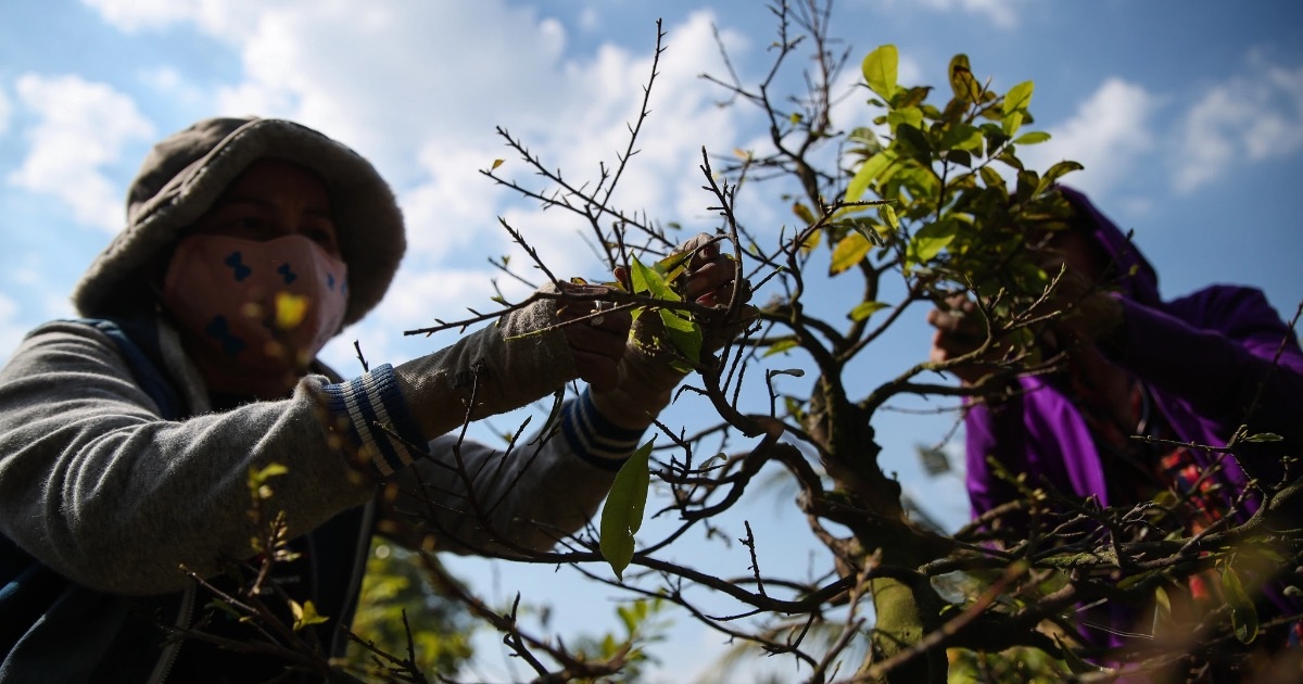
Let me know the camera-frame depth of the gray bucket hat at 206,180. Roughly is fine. 112 cm
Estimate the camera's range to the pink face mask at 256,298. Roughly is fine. 104 cm
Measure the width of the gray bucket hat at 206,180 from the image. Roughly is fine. 31 cm
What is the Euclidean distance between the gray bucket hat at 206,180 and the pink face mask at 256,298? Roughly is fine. 17 cm
